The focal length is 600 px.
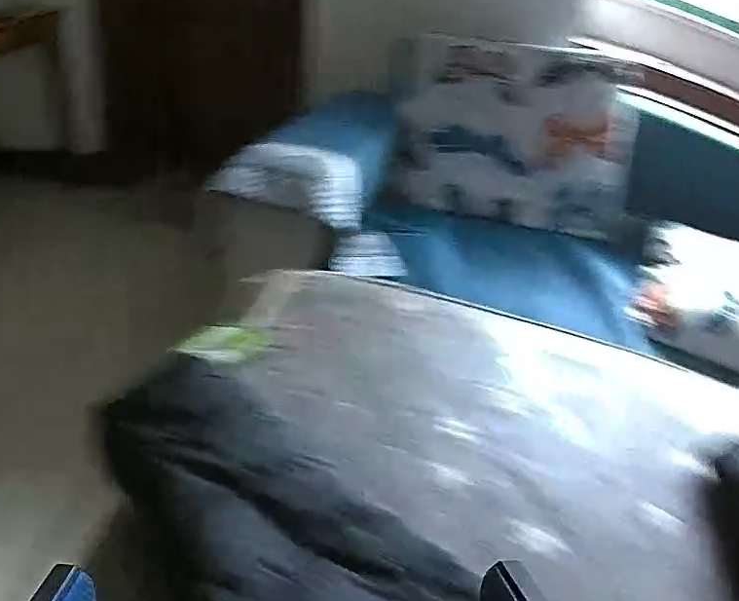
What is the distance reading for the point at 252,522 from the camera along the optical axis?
0.288 meters

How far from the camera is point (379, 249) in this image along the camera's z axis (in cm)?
121.0

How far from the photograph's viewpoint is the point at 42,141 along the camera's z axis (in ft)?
7.407

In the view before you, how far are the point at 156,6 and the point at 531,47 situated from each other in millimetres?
1325

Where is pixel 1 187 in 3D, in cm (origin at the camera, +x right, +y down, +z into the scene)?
(-154.5, -54.8, 220.2)

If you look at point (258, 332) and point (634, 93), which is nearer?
point (258, 332)

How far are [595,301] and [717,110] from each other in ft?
3.078

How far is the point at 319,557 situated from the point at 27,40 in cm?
221.8

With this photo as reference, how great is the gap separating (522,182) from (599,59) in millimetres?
386

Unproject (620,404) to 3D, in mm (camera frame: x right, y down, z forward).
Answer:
(204, 76, 448)

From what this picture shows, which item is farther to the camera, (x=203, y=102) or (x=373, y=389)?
(x=203, y=102)

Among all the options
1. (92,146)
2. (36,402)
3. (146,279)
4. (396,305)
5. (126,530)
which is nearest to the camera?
(126,530)

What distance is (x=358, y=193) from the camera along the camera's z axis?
122.8 centimetres

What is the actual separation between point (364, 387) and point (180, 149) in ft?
6.373

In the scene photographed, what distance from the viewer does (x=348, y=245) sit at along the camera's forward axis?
1.200 metres

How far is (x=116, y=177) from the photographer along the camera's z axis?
2.253 m

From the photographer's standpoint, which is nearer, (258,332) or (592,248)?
(258,332)

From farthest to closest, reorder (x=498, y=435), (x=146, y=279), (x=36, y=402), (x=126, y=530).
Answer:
(x=146, y=279) → (x=36, y=402) → (x=498, y=435) → (x=126, y=530)

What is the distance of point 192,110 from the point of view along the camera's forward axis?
2056mm

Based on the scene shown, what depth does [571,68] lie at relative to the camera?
1.363 meters

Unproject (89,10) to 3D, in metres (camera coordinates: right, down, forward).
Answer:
(-0.997, -1.150, 1.908)

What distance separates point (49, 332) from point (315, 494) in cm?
142.7

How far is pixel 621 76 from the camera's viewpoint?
1328 millimetres
